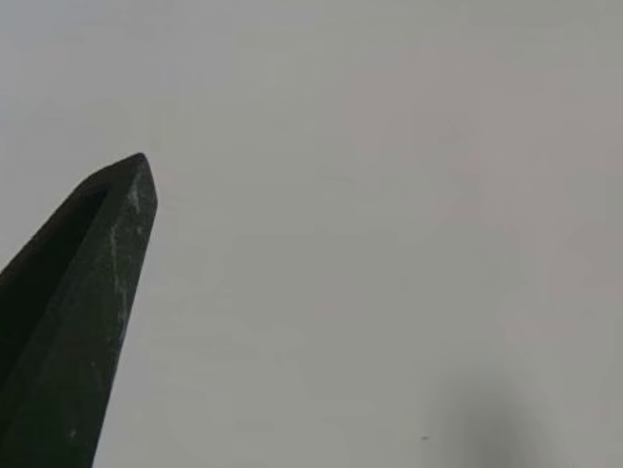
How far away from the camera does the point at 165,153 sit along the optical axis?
27.6cm

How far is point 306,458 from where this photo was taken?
7.57 inches

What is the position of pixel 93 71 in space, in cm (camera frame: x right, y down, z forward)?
(-7.9, -6.0, 31.4)

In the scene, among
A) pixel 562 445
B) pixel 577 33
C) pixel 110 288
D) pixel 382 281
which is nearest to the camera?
pixel 110 288

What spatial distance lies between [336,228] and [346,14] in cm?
11.3

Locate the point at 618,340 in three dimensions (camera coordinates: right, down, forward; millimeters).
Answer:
(76, 26, 200)

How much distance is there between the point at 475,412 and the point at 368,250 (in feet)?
0.194

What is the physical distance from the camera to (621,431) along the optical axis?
183mm

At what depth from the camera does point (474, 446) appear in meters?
0.187

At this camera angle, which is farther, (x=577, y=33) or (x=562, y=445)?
(x=577, y=33)

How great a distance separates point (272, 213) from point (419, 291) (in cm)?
5.3

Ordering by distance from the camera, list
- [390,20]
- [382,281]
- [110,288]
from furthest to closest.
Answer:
[390,20]
[382,281]
[110,288]

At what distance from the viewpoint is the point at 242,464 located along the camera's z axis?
0.194 meters

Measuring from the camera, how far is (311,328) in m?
0.218

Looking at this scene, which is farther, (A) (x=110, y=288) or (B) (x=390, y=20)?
(B) (x=390, y=20)

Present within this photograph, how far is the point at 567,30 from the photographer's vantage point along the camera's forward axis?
0.954 ft

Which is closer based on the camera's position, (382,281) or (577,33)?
(382,281)

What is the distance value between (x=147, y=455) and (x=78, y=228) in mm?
108

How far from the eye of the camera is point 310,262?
0.234 metres

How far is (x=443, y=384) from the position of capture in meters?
0.200

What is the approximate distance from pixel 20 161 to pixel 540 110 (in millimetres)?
171

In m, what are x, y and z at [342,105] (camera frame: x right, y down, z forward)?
(0.011, -0.043, 0.280)

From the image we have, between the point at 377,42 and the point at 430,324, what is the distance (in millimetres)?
130
